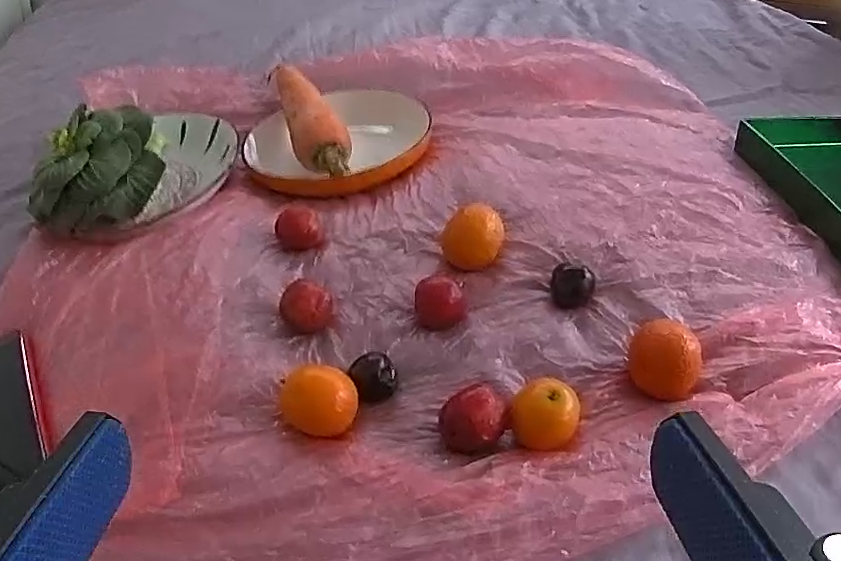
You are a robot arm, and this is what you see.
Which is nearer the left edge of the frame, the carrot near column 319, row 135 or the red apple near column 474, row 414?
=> the carrot
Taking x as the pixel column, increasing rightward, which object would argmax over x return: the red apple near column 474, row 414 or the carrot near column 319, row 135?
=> the red apple
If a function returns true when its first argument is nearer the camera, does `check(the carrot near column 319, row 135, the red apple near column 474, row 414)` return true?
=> no
